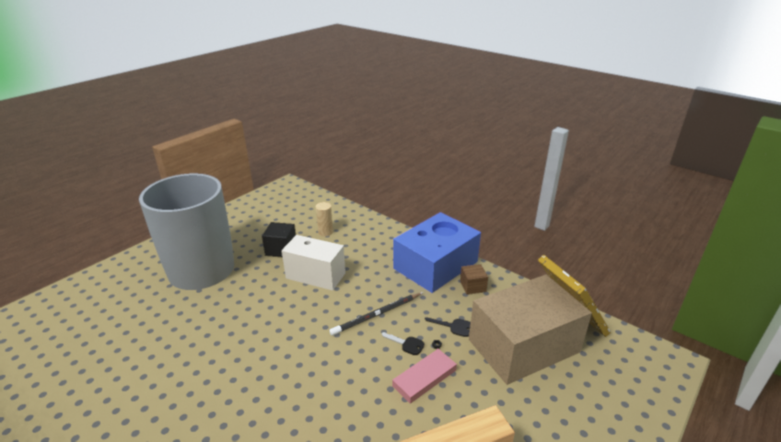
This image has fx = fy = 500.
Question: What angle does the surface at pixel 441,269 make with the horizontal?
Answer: 90 deg

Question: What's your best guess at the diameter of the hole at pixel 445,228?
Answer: 3.6 centimeters

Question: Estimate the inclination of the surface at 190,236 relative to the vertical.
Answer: 1 deg

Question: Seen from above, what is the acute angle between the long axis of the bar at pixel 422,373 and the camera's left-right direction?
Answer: 40 deg

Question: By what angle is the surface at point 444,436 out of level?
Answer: 0 deg

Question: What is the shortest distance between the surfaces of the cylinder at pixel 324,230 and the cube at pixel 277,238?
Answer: 3.7 centimeters

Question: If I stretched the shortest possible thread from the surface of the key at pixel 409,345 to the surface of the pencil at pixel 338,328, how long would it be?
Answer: 2.7 centimeters

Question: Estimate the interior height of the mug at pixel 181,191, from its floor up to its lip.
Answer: 11.3 centimeters

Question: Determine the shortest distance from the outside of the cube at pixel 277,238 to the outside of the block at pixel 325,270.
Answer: 1.8 centimeters

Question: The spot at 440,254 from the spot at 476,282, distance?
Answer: 5.7 centimeters

